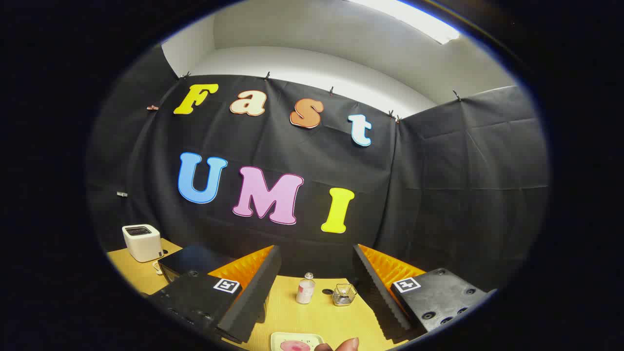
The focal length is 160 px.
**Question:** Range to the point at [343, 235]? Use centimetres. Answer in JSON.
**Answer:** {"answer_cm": 92.1}

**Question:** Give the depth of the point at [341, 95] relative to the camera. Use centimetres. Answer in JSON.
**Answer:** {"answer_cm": 104.5}

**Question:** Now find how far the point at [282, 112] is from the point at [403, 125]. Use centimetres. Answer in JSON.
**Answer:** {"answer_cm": 94.8}

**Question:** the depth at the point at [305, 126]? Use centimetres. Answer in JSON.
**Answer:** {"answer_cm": 93.3}

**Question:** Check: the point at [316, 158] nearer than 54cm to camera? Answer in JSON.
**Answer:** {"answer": false}

